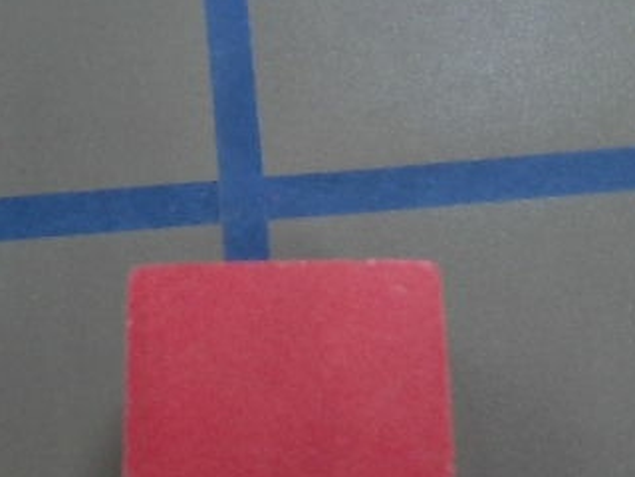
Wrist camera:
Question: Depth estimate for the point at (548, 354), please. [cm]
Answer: 19.4 centimeters.

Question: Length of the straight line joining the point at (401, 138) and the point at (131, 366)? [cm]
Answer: 9.1 centimeters.

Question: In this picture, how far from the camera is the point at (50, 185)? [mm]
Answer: 201 millimeters.

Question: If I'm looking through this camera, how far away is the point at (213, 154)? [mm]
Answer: 204 millimeters.

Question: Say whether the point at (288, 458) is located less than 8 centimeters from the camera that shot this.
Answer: No.

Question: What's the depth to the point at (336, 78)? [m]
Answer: 0.210 meters.

